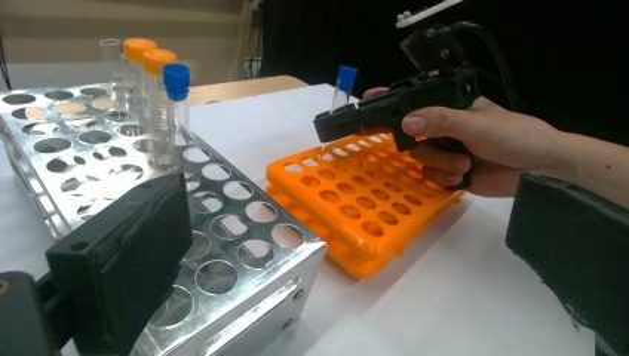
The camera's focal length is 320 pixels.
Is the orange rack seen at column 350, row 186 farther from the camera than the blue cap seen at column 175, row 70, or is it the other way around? orange rack
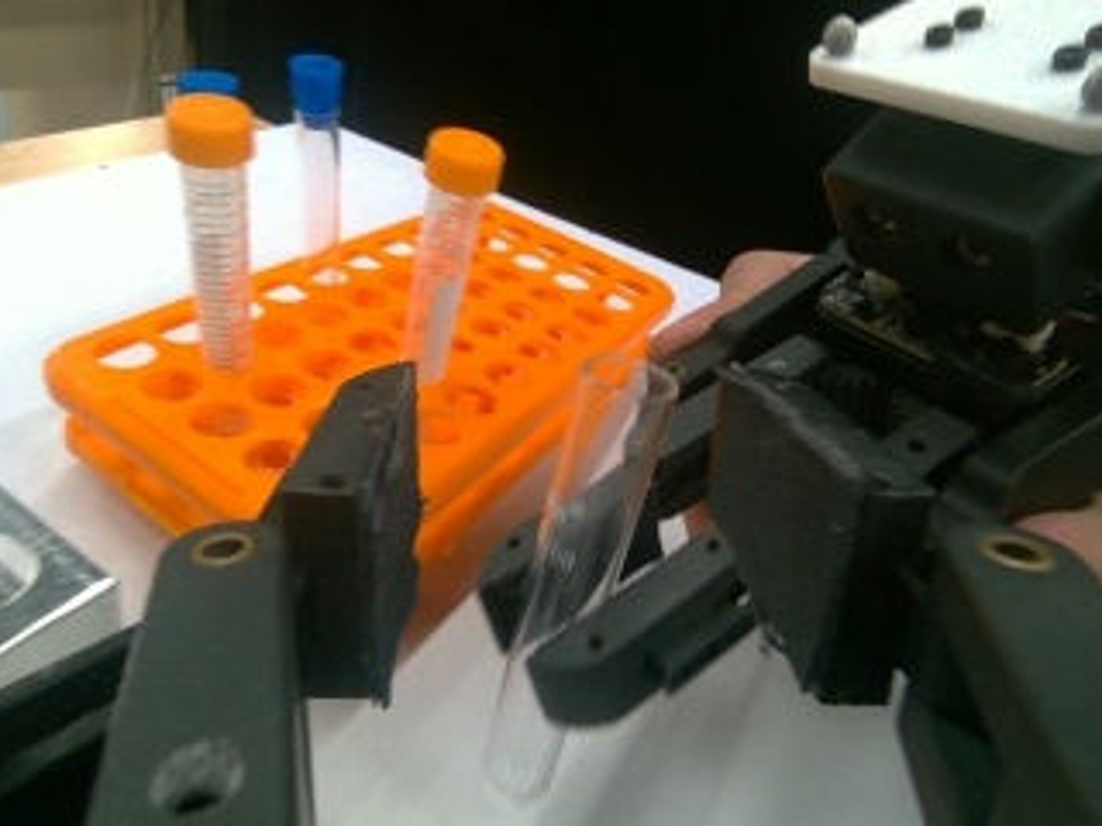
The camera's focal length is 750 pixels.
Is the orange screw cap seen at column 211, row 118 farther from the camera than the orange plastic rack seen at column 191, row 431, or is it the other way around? orange plastic rack
